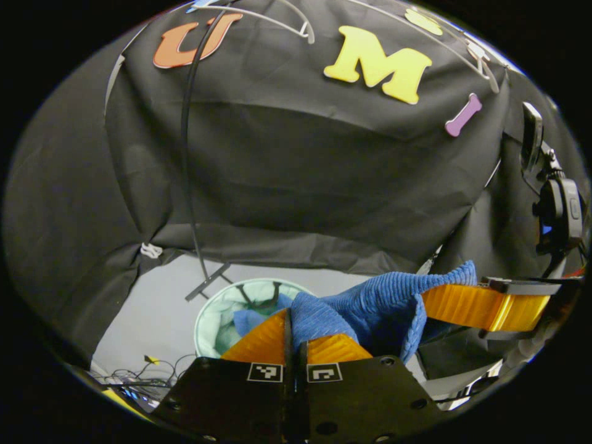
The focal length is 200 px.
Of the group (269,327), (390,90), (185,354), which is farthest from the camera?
(185,354)

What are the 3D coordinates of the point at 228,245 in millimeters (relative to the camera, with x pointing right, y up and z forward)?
(-334, -132, 928)

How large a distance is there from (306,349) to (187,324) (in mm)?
917

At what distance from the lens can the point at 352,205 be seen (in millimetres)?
744

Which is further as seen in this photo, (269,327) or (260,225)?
(260,225)

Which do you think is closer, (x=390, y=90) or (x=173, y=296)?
(x=390, y=90)

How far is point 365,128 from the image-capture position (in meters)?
0.51

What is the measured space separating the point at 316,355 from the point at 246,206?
2.354 ft

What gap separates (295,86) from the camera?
1.379 ft

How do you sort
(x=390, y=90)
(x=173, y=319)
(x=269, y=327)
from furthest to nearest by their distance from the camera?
1. (x=173, y=319)
2. (x=390, y=90)
3. (x=269, y=327)

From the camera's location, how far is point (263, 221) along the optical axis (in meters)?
0.81

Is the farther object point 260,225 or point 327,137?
point 260,225

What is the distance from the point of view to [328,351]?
0.08m

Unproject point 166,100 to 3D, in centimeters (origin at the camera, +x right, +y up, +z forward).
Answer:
(-41.6, 45.0, 41.2)

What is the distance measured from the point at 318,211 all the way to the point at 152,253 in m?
0.89

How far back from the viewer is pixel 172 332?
0.64 meters

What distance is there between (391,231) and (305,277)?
505 mm

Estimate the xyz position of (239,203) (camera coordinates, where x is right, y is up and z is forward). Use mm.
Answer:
(-219, 81, 741)

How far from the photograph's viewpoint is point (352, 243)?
930 mm

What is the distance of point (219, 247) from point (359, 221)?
68.7 centimetres

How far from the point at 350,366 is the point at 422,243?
3.326ft

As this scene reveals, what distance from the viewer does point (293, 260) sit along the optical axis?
978 millimetres

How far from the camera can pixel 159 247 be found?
87.3 centimetres
